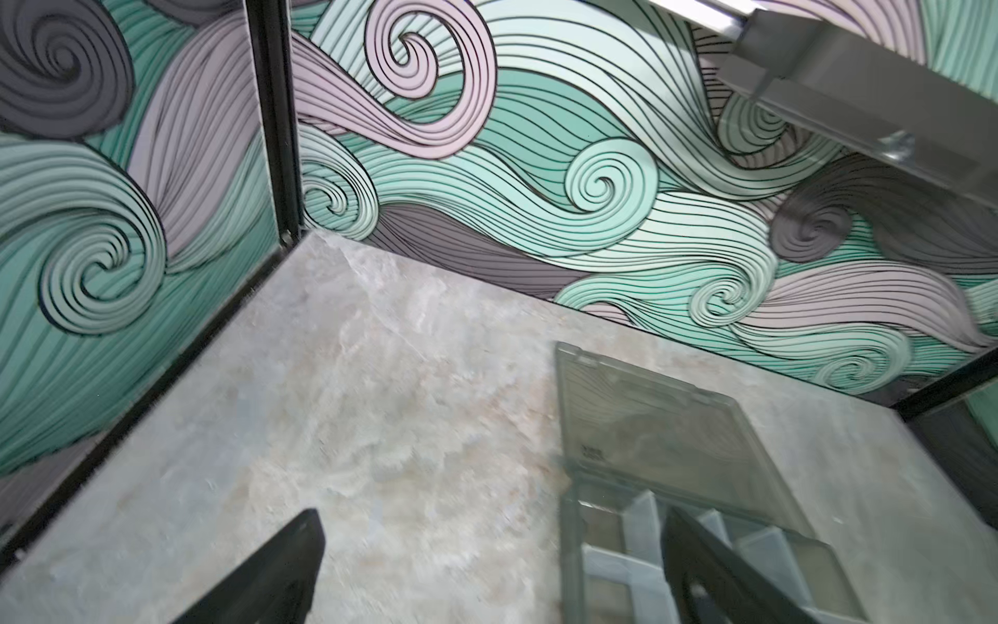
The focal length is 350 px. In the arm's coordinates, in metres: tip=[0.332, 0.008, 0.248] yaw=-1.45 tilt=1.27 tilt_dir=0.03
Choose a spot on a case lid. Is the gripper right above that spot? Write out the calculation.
Case lid: at (667, 434)
Going straight down, the gripper lands: below the image
Gap right in the image ≈ 0.317 m
Gap up in the image ≈ 0.196 m
Image right, in the arm's axes = (cos(yaw), sin(yaw)) = (cos(-1.45), sin(-1.45)) = (0.121, -0.993)
Image up, in the arm's axes = (-sin(yaw), cos(yaw)) = (0.993, 0.121)
Move = gap right · image right + gap up · image up = 0.317 · (0.121, -0.993) + 0.196 · (0.993, 0.121) = (0.233, -0.291) m
Goal = tip + move = (0.332, 0.008) + (0.233, -0.291) = (0.565, -0.283) m
Distance to move = √(0.233² + (-0.291)²) = 0.373 m
Lined up (within 0.02 m)? 0.373 ≥ 0.02, so no
